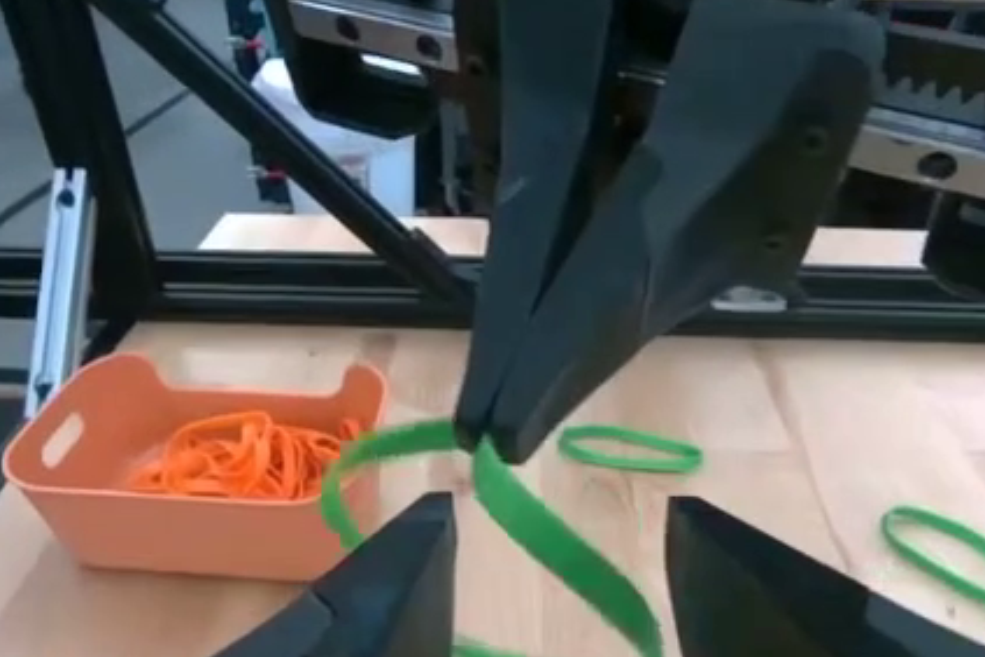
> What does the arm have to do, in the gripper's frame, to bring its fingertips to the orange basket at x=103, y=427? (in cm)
20.2 cm to the left, 8.8 cm down, 24.5 cm forward
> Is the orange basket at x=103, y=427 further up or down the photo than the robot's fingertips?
up
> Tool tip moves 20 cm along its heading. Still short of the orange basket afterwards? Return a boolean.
true
